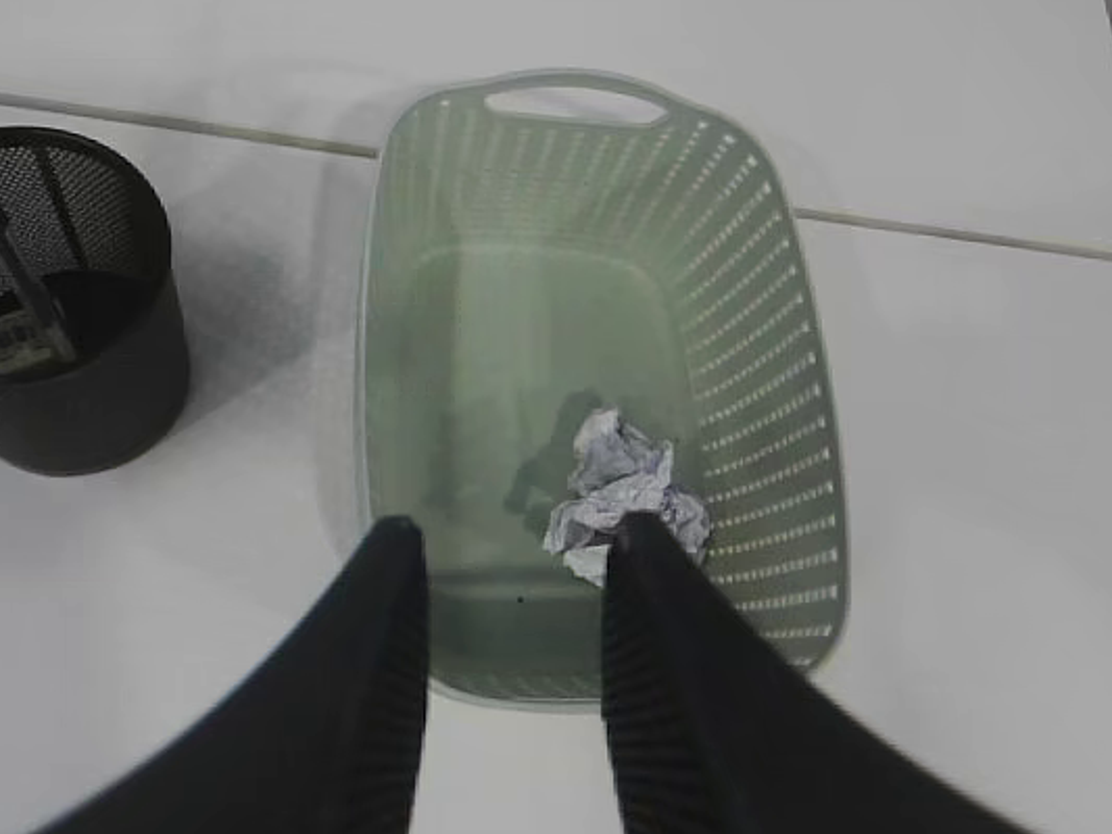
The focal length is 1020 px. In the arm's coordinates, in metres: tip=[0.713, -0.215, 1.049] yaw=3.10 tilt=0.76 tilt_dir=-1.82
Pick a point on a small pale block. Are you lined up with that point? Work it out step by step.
Small pale block: pixel (11, 345)
Spot straight below the gripper: (355, 623)
Offset right in the picture ≈ -0.125 m
Offset up in the picture ≈ 0.097 m
Picture right, in the arm's axes = (cos(yaw), sin(yaw)) = (cos(3.10), sin(3.10)) = (-0.999, 0.042)
Picture up, in the arm's axes = (-sin(yaw), cos(yaw)) = (-0.042, -0.999)
Move = offset right · picture right + offset up · picture up = -0.125 · (-0.999, 0.042) + 0.097 · (-0.042, -0.999) = (0.121, -0.102) m
Target = tip + move = (0.713, -0.215) + (0.121, -0.102) = (0.834, -0.317) m
Distance to move = √(0.121² + (-0.102)²) = 0.158 m
Lined up (within 0.02 m)? 0.158 ≥ 0.02, so no
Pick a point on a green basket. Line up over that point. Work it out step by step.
Green basket: pixel (768, 393)
Spot straight below the gripper: (355, 623)
Offset right in the picture ≈ 0.146 m
Offset up in the picture ≈ 0.080 m
Picture right, in the arm's axes = (cos(yaw), sin(yaw)) = (cos(3.10), sin(3.10)) = (-0.999, 0.042)
Picture up, in the arm's axes = (-sin(yaw), cos(yaw)) = (-0.042, -0.999)
Move = offset right · picture right + offset up · picture up = 0.146 · (-0.999, 0.042) + 0.080 · (-0.042, -0.999) = (-0.149, -0.074) m
Target = tip + move = (0.713, -0.215) + (-0.149, -0.074) = (0.564, -0.289) m
Distance to move = √((-0.149)² + (-0.074)²) = 0.166 m
Lined up already (within 0.02 m)? 0.166 ≥ 0.02, so no
